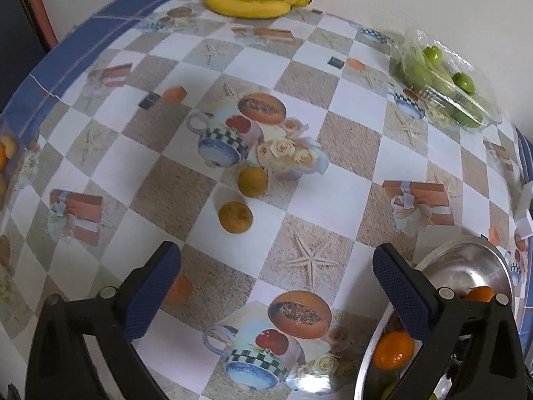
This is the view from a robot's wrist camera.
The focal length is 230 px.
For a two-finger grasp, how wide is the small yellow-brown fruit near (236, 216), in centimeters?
2.6 cm
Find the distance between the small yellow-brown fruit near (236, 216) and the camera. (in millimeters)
168 mm
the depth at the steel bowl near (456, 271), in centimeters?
17.6 cm
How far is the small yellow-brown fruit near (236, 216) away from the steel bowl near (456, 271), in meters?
0.234 m
